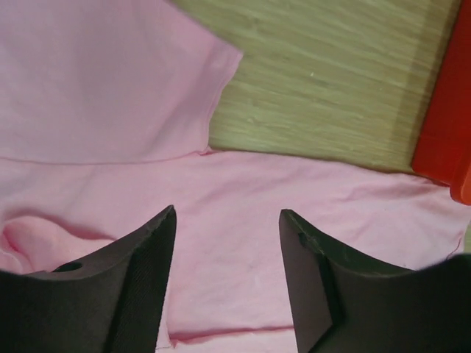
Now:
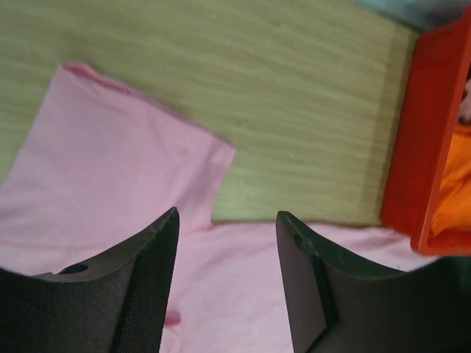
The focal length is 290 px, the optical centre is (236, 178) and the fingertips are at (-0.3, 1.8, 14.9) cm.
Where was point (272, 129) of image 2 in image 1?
[289, 37]
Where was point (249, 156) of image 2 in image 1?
[258, 68]
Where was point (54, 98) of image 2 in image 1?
out of view
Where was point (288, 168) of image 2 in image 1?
[306, 90]
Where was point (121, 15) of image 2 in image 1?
out of view
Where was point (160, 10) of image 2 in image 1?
out of view
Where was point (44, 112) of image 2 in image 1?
out of view
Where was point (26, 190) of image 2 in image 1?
out of view
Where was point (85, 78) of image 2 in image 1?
out of view
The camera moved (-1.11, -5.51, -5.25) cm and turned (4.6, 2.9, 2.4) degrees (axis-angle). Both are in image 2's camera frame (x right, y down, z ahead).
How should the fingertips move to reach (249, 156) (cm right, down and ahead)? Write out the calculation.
Same point in image 1: (258, 68)
Lens distortion: small
With the camera's turn undone = (258, 68) rotated by (-4.6, -2.9, -2.4) degrees = (239, 94)
Shift in y = 94 - 156 = -62 px
Pixels from centre = 94 - 178 = -84 px
Depth = (focal length * move down - pixels from centre * move ahead) / shift = (290 * (-5.51) - (-84) * (-5.25)) / (-62) = (-1597.9 - 441) / (-62) = -2038.9 / (-62) = 32.9 cm
Right of the camera = (x - centre x) * depth / focal length = (249 - 236) * 32.9 / 290 = 1.5 cm
Down from the camera = (y - centre y) * depth / focal length = (156 - 178) * 32.9 / 290 = -2.5 cm
Offset = (right, down, depth) - fingertips = (1.5, -2.5, 32.9) - (-0.3, 1.8, 14.9) = (1.8, -4.3, 18.0) cm
Between the fingers? no
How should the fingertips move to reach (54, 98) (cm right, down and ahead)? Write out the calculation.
Same point in image 1: out of view, so can't triangulate
Estimated depth ≈ 25.0 cm
Right of the camera ≈ -15.9 cm
Down from the camera ≈ -7.0 cm
Offset = (right, down, depth) - fingertips = (-15.9, -7.0, 25.0) - (-0.3, 1.8, 14.9) = (-15.6, -8.8, 10.1) cm
Between the fingers? no
